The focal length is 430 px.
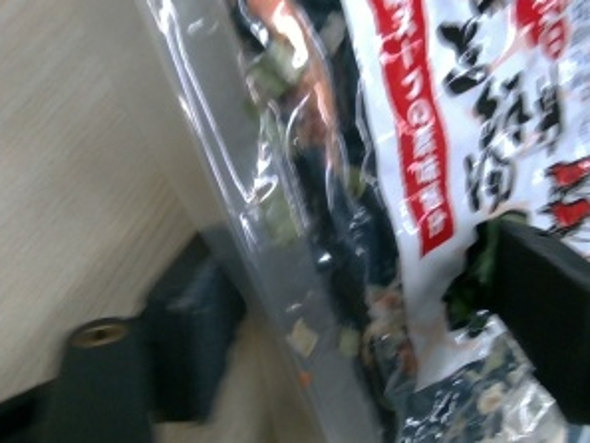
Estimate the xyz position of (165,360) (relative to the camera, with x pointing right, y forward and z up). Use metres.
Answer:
(-0.020, 0.069, -0.022)

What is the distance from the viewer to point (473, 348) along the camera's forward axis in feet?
0.320

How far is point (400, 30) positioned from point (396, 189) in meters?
0.042

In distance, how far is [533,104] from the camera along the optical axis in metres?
0.118

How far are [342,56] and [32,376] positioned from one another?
0.094 metres

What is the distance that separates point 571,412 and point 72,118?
12.6 cm

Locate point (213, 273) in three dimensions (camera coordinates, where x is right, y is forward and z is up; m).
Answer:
(-0.014, 0.079, -0.009)

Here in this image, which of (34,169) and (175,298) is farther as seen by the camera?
(34,169)

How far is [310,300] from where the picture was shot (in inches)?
3.30

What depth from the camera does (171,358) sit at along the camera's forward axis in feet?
0.225

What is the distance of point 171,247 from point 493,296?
0.260 feet

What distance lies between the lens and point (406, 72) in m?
0.101

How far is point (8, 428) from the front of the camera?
71mm

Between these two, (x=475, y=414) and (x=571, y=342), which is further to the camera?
(x=475, y=414)

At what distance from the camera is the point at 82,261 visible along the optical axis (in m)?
0.104

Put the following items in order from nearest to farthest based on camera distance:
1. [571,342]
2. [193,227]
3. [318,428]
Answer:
[571,342] < [318,428] < [193,227]

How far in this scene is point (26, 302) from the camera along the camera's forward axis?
0.097 metres

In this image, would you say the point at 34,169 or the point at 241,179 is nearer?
the point at 241,179

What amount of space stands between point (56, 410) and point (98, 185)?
0.227ft

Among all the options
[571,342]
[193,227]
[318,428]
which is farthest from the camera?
[193,227]

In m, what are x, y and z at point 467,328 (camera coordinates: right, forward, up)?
(0.040, 0.096, -0.025)

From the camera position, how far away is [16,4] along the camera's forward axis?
11.8cm

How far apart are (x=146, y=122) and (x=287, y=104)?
0.183 ft
